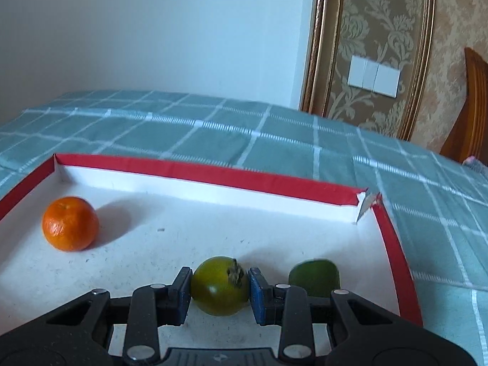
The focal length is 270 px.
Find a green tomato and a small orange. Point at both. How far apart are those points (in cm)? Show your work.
Green tomato: pixel (219, 285), depth ≈ 12.4 cm
Small orange: pixel (70, 223), depth ≈ 16.6 cm
Gap in the image plane ≈ 10.8 cm
Depth gap = 16.6 - 12.4 = 4.2 cm
Straight-line distance = √(gap in the image plane² + depth gap²) = √(10.8² + 4.2²) = 11.6 cm
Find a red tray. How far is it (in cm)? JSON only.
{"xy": [208, 176], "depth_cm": 23.0}
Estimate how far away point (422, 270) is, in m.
0.18
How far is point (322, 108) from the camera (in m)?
0.68
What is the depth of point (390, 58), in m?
0.56
